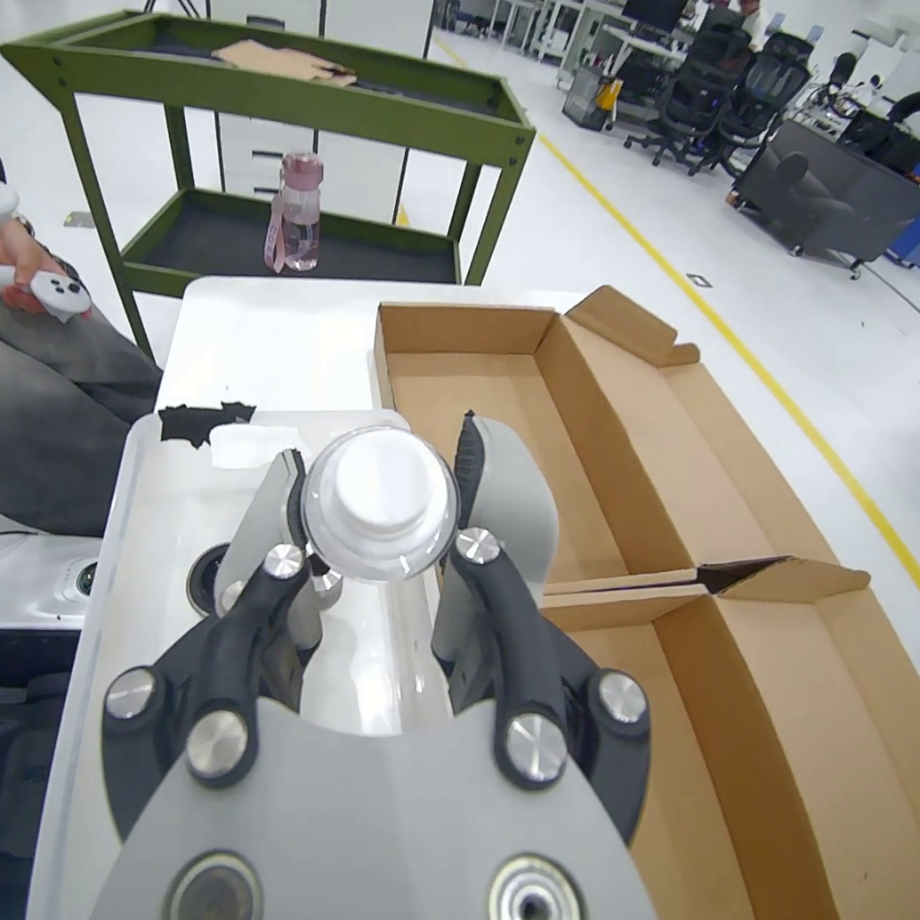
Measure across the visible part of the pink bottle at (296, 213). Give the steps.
Actual span: about 9.6 cm
Edge pixels: (271, 212), (319, 214)
Span in the image = sqrt((319 - 271)^2 + (214 - 212)^2) = 48 px
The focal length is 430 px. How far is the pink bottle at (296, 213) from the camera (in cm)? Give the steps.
Distance = focal length * actual span / span in the image = 430 * 9.6 / 48 = 86.0 cm
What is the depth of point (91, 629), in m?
0.218
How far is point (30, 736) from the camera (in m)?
0.495
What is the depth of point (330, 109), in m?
0.541
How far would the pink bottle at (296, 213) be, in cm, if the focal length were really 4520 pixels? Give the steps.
Distance = focal length * actual span / span in the image = 4520 * 9.6 / 48 = 904.0 cm
